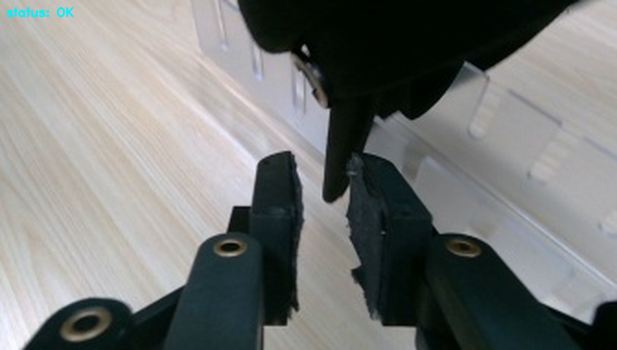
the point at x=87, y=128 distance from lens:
10.1 inches
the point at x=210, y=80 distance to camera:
11.3 inches
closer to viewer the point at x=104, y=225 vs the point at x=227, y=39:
the point at x=104, y=225
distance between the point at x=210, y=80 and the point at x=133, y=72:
2.3 inches
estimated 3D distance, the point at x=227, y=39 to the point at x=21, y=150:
5.9 inches
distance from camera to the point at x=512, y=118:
8.1 inches
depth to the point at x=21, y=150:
9.7 inches
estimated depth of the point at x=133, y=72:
11.3 inches
